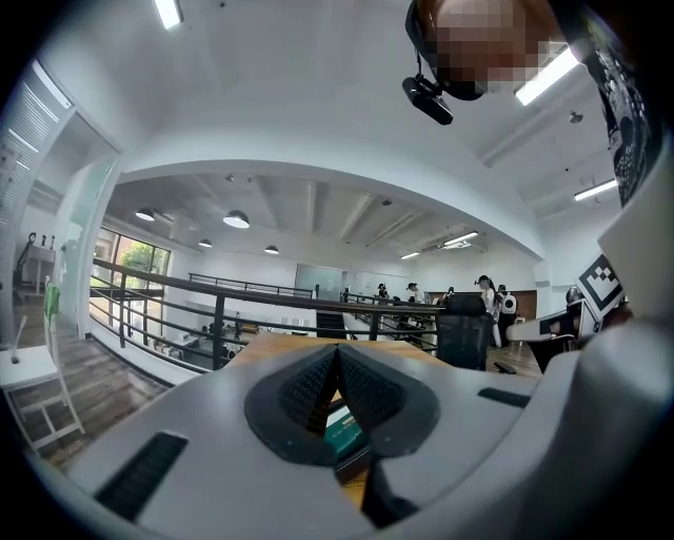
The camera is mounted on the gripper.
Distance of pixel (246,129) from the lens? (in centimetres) Approximately 128.3 cm
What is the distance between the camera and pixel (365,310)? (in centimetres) Approximately 125.3 cm
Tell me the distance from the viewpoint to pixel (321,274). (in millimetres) Approximately 6861 mm
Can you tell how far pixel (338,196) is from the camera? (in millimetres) Approximately 4316 mm
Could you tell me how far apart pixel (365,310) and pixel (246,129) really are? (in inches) Approximately 88.1 in
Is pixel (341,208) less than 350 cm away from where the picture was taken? No
